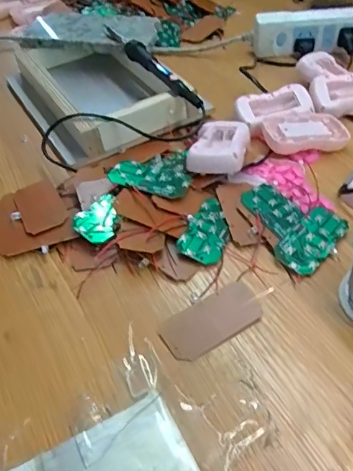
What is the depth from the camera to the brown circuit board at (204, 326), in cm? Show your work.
Edges: (166, 347), (255, 296)
True size across the view ≈ 7.6 cm
Apparent size = sqrt((255 - 166)^2 + (347 - 296)^2) = 103 px
Focal length ≈ 460 px
Depth = focal length * true size / apparent size = 460 * 7.6 / 103 = 33.9 cm
